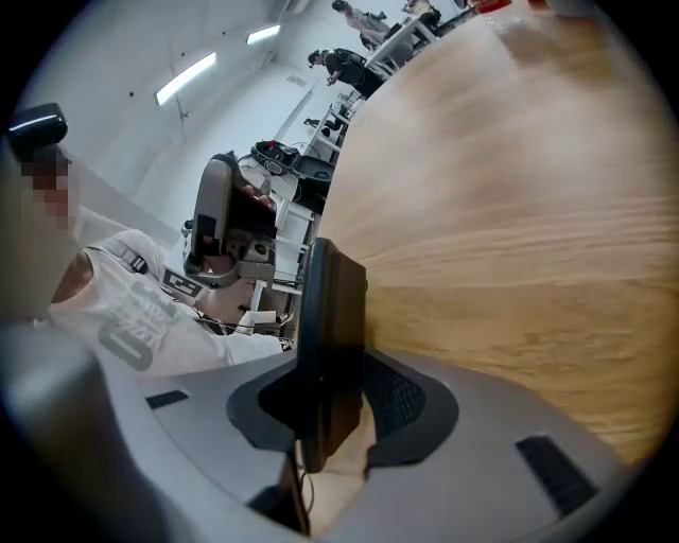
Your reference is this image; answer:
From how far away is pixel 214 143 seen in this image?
8.066 ft

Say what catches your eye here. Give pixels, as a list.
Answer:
- calculator (331, 317)

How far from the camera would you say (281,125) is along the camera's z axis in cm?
292.9

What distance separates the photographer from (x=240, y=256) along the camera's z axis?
0.211 meters

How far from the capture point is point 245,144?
2.729 meters
